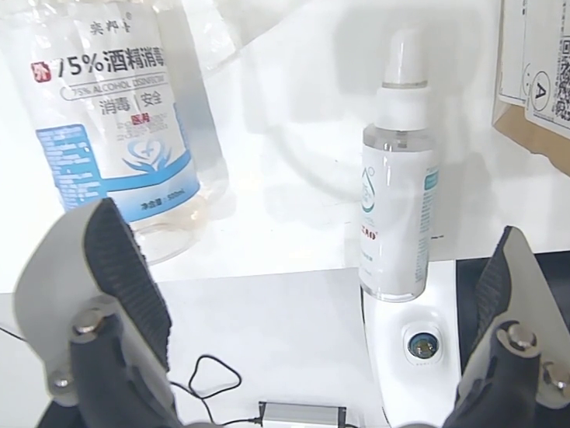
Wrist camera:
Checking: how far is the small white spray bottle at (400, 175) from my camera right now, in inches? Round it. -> 7 inches
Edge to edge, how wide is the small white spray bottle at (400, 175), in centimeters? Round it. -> 4 centimeters
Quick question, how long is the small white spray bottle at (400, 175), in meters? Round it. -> 0.14 meters
